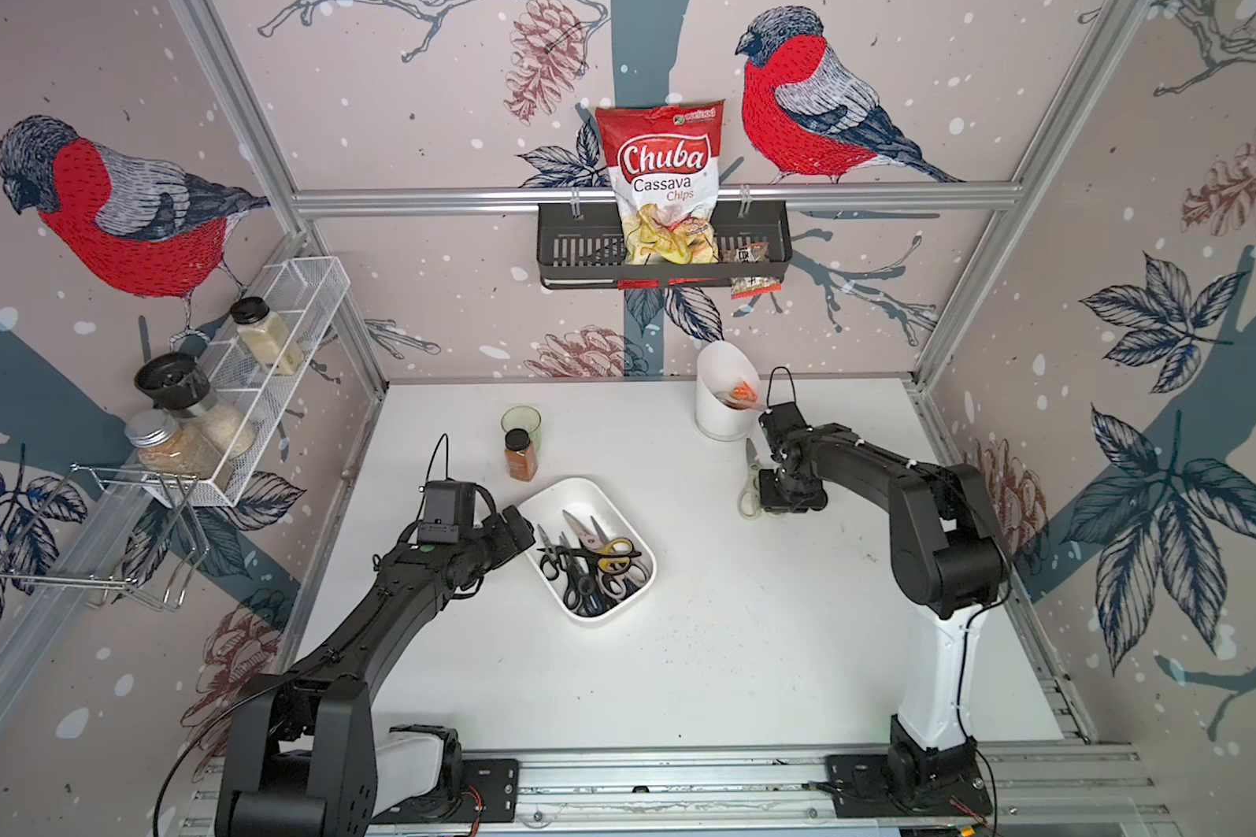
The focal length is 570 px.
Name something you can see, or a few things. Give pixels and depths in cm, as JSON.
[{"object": "white wire spice rack", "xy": [253, 376], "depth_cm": 80.6}, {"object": "spice jar black lid", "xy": [264, 331], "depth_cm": 74.4}, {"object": "green glass cup", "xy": [516, 417], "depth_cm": 109.6}, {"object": "red sweet pepper spice bottle", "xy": [521, 454], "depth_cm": 101.4}]
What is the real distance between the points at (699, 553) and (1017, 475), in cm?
57.3
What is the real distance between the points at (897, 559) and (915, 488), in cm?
8.0
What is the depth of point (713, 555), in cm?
97.0
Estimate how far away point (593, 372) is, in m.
1.27
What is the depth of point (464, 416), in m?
1.17
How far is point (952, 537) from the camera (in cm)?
57.8
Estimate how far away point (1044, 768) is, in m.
0.77
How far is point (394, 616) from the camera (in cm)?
53.4
